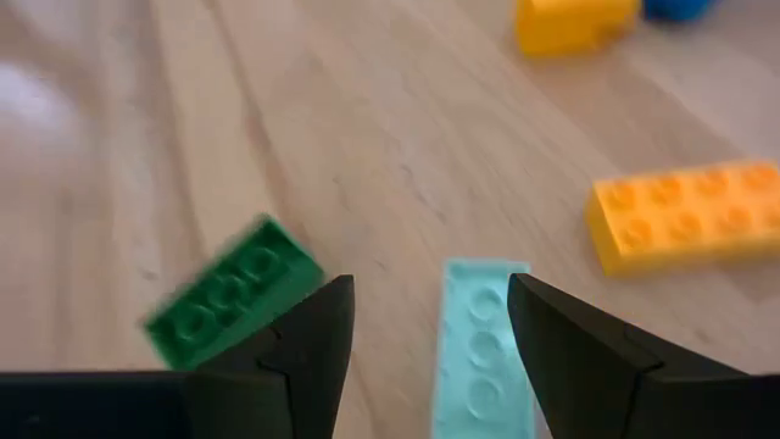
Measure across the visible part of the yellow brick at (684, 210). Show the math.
True span ≈ 3.5 cm
Edge pixels: (678, 171), (692, 262)
Apparent span = sqrt((692 - 678)^2 + (262 - 171)^2) = 92 px
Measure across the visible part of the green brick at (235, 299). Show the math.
True span ≈ 6.4 cm
Edge pixels: (164, 361), (299, 245)
Apparent span = sqrt((299 - 164)^2 + (361 - 245)^2) = 178 px
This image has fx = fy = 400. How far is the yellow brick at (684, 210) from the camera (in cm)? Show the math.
Depth = focal length * true span / apparent span = 400 * 3.5 / 92 = 15.2 cm
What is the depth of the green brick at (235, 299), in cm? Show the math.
Depth = focal length * true span / apparent span = 400 * 6.4 / 178 = 14.4 cm
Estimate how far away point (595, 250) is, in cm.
15.9
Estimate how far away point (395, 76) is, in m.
0.226
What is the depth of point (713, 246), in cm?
13.6
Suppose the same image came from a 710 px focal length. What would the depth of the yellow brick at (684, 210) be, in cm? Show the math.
Depth = focal length * true span / apparent span = 710 * 3.5 / 92 = 27.0 cm
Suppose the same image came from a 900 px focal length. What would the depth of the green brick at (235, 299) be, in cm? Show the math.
Depth = focal length * true span / apparent span = 900 * 6.4 / 178 = 32.4 cm
